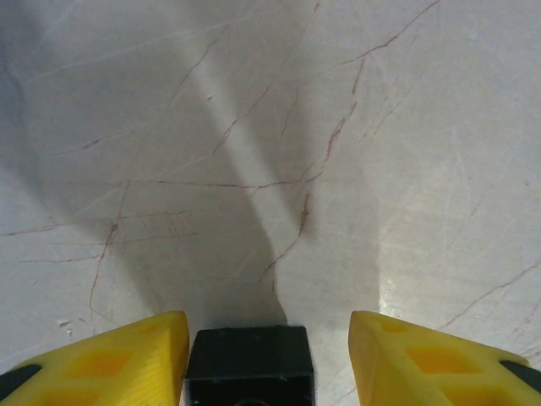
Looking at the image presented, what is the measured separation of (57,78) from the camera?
3.31 inches

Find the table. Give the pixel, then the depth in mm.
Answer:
(338, 127), 90 mm

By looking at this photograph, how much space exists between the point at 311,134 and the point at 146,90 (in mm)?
45

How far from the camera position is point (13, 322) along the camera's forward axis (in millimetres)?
98

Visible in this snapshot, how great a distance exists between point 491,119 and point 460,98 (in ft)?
0.037

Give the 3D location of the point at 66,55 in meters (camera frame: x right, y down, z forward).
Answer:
(-0.050, -0.038, 0.083)

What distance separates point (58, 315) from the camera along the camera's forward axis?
0.322 feet

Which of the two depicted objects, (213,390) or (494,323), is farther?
(494,323)

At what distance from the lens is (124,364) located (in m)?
0.064

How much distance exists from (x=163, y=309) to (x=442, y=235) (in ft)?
0.284

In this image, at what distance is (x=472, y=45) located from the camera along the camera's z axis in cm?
8.7

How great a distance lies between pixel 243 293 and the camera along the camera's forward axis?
0.326ft

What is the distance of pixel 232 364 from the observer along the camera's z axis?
0.079 metres

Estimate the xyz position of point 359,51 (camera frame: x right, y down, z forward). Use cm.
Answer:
(2.5, -4.0, 8.6)

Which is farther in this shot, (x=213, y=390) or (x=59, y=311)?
(x=59, y=311)

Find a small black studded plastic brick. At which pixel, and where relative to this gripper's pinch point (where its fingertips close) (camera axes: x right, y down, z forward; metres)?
(249,364), offset (-0.005, 0.003, -0.014)

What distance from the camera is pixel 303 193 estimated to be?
94mm

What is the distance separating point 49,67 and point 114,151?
26 mm
